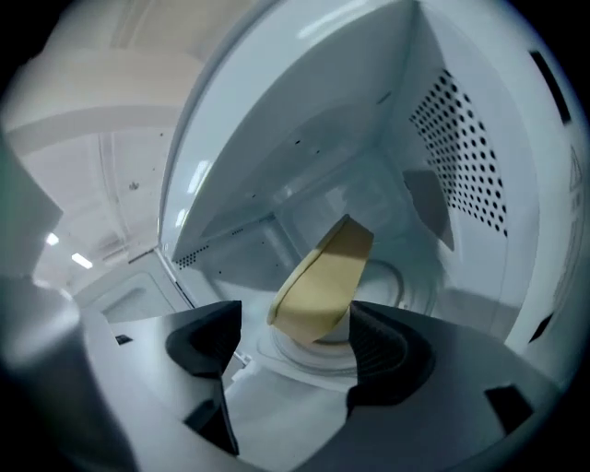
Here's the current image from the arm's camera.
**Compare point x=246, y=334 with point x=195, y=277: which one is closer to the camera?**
point x=195, y=277

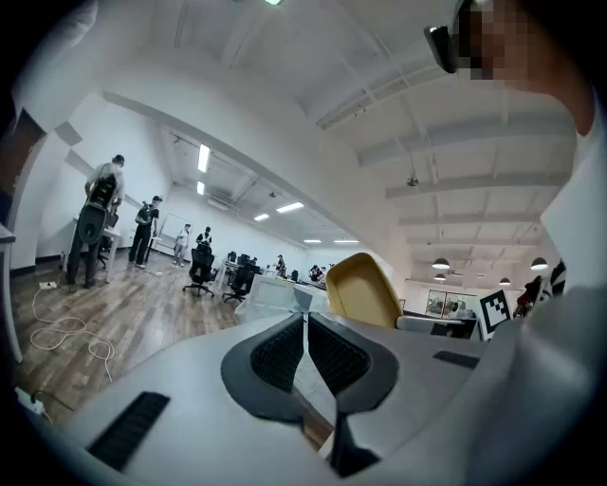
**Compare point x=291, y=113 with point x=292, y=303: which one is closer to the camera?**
point x=292, y=303

